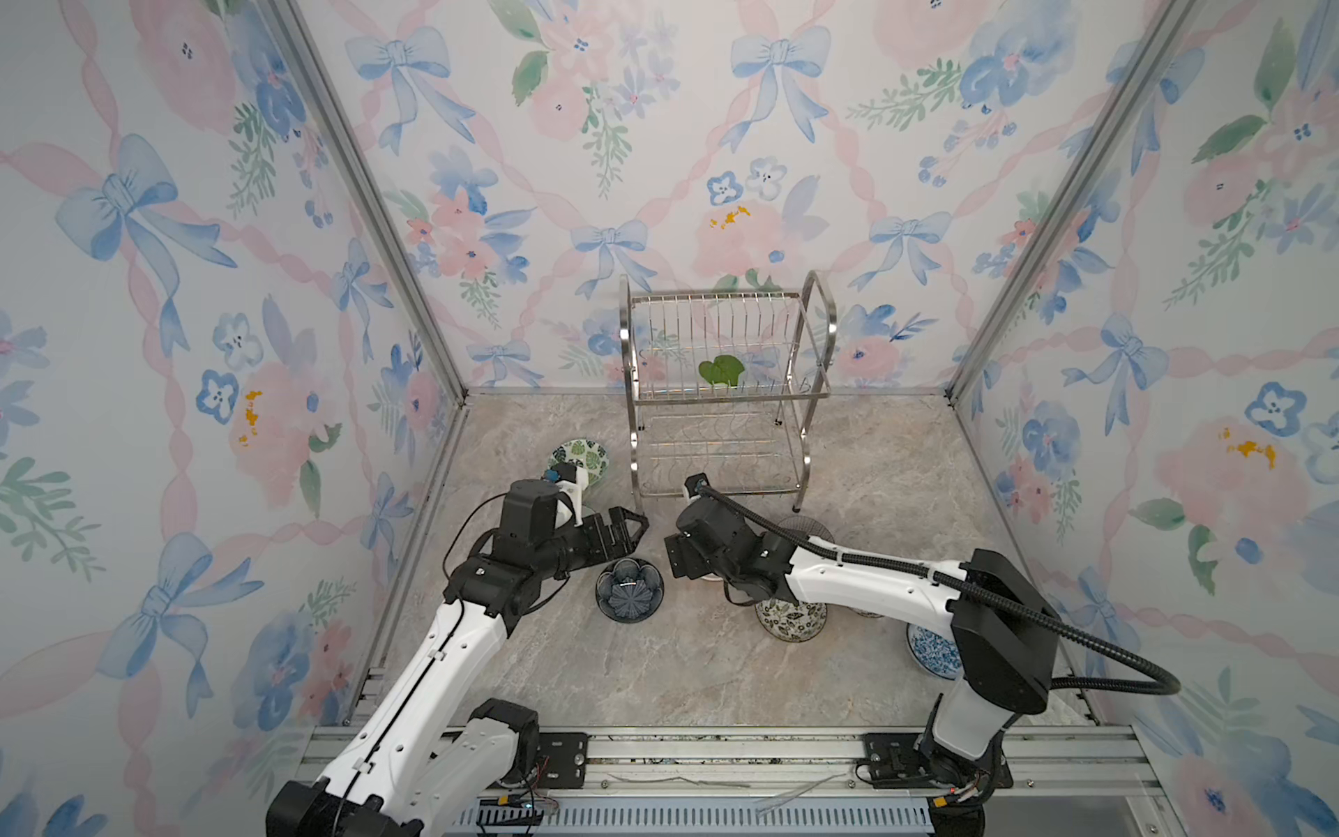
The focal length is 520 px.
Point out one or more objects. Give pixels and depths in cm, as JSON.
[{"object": "stainless steel dish rack", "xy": [718, 382], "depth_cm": 85.7}, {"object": "dark blue flower bowl", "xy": [629, 589], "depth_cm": 90.8}, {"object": "green leaf-shaped dish", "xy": [724, 370], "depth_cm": 88.1}]
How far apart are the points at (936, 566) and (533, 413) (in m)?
0.92
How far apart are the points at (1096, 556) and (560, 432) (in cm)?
101.7
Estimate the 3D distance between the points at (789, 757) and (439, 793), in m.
0.49
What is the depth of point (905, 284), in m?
1.05
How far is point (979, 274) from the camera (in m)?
1.03
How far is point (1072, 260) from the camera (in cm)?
91.4
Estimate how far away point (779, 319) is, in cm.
113.1
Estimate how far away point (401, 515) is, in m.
1.04
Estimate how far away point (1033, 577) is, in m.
0.99
